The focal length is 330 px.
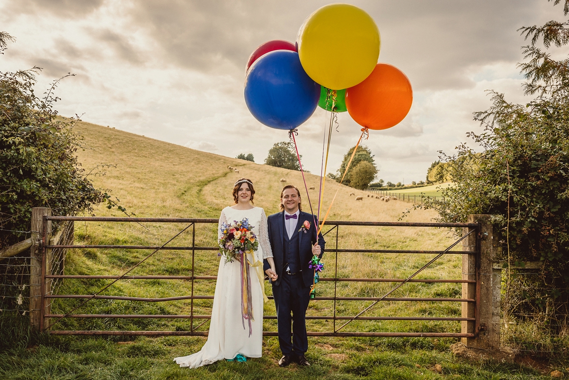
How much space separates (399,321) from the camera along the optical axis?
5.54m

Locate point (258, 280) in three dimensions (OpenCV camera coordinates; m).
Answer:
(-0.32, 1.11, 4.08)

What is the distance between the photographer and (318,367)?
3889 mm

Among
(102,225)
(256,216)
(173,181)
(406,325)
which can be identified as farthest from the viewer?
(173,181)

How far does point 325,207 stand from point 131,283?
17.7 meters

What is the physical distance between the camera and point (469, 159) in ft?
17.0

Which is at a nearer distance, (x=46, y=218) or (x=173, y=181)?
(x=46, y=218)

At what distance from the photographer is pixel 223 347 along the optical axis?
3.97 meters

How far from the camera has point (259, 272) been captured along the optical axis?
13.3 feet

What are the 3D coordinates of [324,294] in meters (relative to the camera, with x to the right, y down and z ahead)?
(0.88, 2.33, 7.40)

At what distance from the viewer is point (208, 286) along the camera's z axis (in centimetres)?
770

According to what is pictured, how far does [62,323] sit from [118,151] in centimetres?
3003

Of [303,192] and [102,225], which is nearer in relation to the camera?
[102,225]

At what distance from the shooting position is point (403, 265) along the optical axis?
377 inches

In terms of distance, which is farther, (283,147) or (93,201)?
(283,147)

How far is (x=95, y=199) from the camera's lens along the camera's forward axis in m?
6.14

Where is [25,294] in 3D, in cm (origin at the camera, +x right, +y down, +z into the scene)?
(-365, 147, 468)

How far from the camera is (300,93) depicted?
3.65 metres

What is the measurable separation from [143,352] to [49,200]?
271 cm

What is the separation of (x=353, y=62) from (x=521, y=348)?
4.34m

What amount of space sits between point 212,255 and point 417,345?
7320 millimetres

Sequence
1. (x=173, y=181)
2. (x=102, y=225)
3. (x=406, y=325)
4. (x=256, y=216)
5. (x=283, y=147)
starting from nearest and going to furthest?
(x=256, y=216) < (x=406, y=325) < (x=102, y=225) < (x=173, y=181) < (x=283, y=147)

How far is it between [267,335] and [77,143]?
15.4 feet
